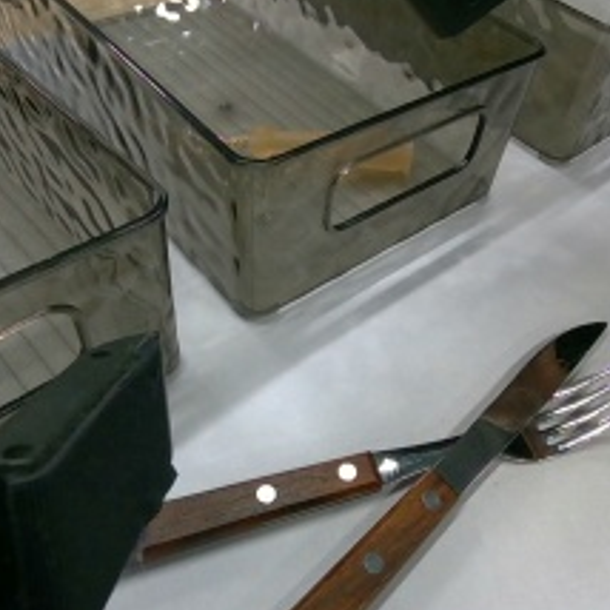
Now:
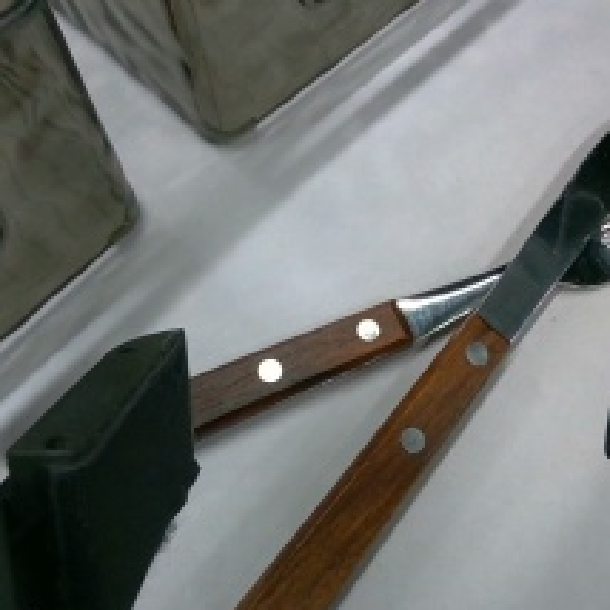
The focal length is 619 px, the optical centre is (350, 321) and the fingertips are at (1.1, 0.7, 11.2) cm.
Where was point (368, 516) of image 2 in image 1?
out of view
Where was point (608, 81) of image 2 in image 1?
[549, 309]
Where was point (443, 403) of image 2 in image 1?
[401, 536]
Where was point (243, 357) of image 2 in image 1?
[246, 481]
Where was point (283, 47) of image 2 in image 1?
[308, 256]
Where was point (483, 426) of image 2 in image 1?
[432, 563]
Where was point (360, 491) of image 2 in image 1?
[326, 600]
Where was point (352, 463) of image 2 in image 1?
[323, 576]
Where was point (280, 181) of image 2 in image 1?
[292, 352]
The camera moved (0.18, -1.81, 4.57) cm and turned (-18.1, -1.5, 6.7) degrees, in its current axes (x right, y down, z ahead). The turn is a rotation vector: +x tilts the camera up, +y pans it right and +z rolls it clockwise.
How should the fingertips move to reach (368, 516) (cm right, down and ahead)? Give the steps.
Match in image 1: out of view, so can't triangulate
Depth by eye: about 14.0 cm
Right of the camera = (x - centre x) * depth / focal length = (368 - 350) * 14.0 / 619 = 0.4 cm
Down from the camera = (y - centre y) * depth / focal length = (516 - 321) * 14.0 / 619 = 4.4 cm
From the fingertips = (right, down, depth) - fingertips = (0.4, 4.4, 14.0) - (1.1, 0.7, 11.2) = (-0.7, 3.7, 2.8) cm
Between the fingers? no
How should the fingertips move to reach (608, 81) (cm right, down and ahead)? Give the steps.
Match in image 1: (549, 309)
Lens distortion: small
Corrected for the turn = (549, 309) rotated by (18.1, 1.5, -6.7) degrees = (566, 78)
Parallax in x = 566 - 608 = -42 px
Pixels from centre = 566 - 350 = 216 px
Depth = (focal length * move right - pixels from centre * move ahead) / parallax = (619 * 0.18 - 216 * 4.57) / (-42) = (111.42 - 987.12) / (-42) = -875.7 / (-42) = 20.9 cm
Right of the camera = (x - centre x) * depth / focal length = (608 - 350) * 20.9 / 619 = 8.7 cm
Down from the camera = (y - centre y) * depth / focal length = (81 - 321) * 20.9 / 619 = -8.1 cm
From the fingertips = (right, down, depth) - fingertips = (8.7, -8.1, 20.9) - (1.1, 0.7, 11.2) = (7.6, -8.8, 9.7) cm
Between the fingers? no
